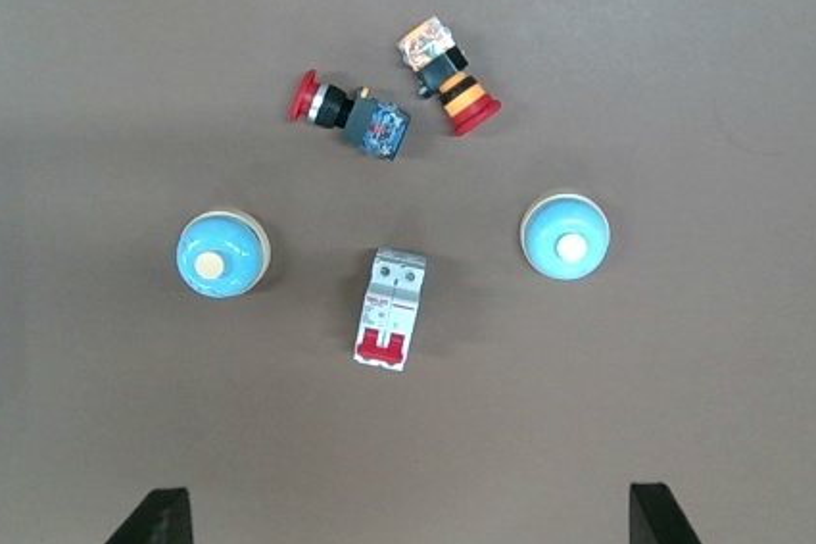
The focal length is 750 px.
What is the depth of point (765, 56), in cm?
52.2
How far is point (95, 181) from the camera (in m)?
0.54
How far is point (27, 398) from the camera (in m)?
0.57
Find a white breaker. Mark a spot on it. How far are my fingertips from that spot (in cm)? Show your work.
Where the fingertips would meet: at (410, 498), depth ≈ 16.4 cm
White breaker: at (392, 296), depth ≈ 50.0 cm
Forward = object depth - fingertip depth = 50.0 - 16.4 = 33.6 cm
Right of the fingertips ≈ -3.4 cm
Down from the fingertips ≈ -1.3 cm
Straight-line distance = sqrt(forward^2 + right^2 + down^2) = sqrt(33.6^2 + (-3.4)^2 + (-1.3)^2) = 33.8 cm
